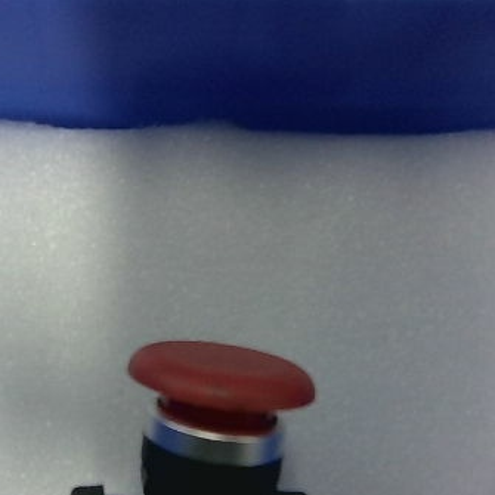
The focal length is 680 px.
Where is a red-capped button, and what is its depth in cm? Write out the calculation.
Pixel: (198, 376)
Edges: (133, 377), (310, 380)
Size in the image = sqrt((310 - 133)^2 + (380 - 377)^2) = 177 px
Physical size: about 4.0 cm
Distance = focal length * physical size / size in the image = 680 * 4.0 / 177 = 15.4 cm
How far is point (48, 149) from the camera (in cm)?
21.4
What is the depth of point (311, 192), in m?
0.212
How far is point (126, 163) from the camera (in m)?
0.215
